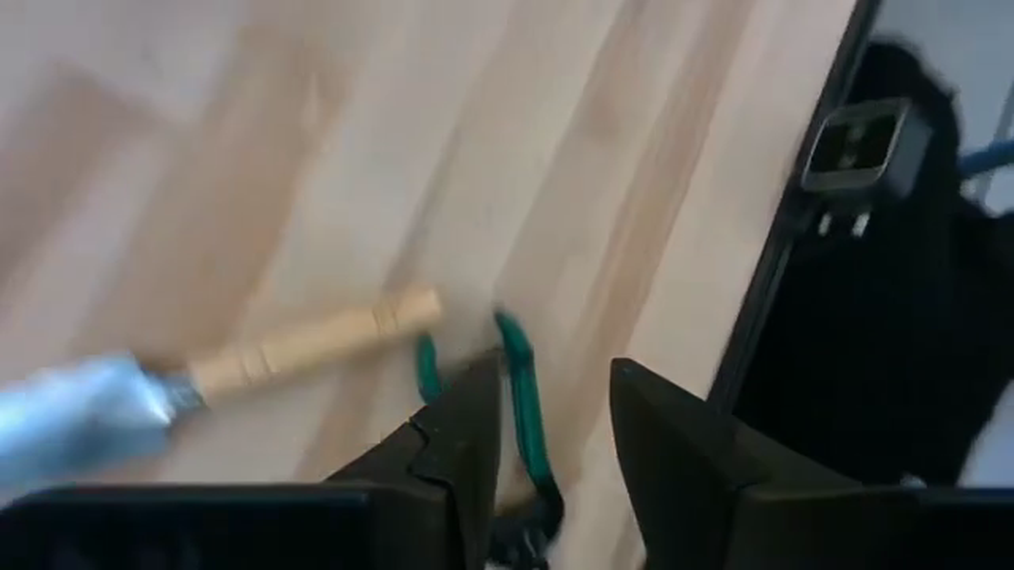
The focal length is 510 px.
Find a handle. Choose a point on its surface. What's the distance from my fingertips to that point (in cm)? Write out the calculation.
Where the fingertips would meet: at (559, 379), depth ≈ 11.0 cm
Handle: at (247, 366), depth ≈ 18.5 cm
Ahead = object depth - fingertip depth = 18.5 - 11.0 = 7.5 cm
Right of the fingertips ≈ -10.5 cm
Down from the fingertips ≈ 0.9 cm
Total distance = √(ahead² + right² + down²) = √(7.5² + (-10.5)² + 0.9²) = 12.9 cm
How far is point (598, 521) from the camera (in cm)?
26.2
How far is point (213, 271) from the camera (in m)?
0.189
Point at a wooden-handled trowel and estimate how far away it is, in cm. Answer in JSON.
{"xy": [89, 414], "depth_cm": 17.1}
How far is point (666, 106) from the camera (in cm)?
26.8
